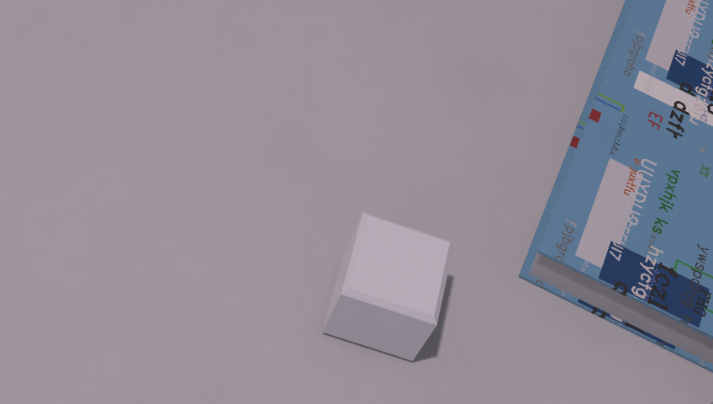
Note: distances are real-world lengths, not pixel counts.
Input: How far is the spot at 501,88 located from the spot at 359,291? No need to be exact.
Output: 9cm
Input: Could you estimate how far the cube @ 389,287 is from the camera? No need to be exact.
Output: 27cm
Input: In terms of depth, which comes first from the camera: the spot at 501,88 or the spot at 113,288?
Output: the spot at 113,288
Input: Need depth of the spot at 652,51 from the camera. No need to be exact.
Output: 34cm
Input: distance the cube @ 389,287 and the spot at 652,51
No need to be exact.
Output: 12cm
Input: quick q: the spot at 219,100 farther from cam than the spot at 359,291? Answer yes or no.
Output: yes
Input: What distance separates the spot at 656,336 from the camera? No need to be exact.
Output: 30cm
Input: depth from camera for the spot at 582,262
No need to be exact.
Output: 29cm
